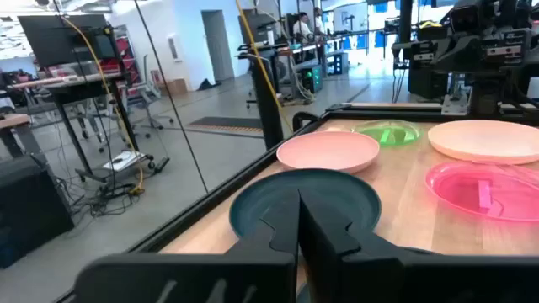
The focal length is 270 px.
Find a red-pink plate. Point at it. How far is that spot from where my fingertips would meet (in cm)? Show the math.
Where the fingertips would meet: pixel (297, 202), depth ≈ 11.0 cm
Red-pink plate: pixel (338, 151), depth ≈ 57.2 cm
Forward = object depth − fingertip depth = 57.2 − 11.0 = 46.2 cm
Right of the fingertips ≈ 12.9 cm
Down from the fingertips ≈ -2.6 cm
Straight-line distance = √(forward² + right² + down²) = √(46.2² + 12.9² + (-2.6)²) = 48.0 cm
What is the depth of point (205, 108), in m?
5.04
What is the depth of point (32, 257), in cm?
176.0
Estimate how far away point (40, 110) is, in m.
3.28
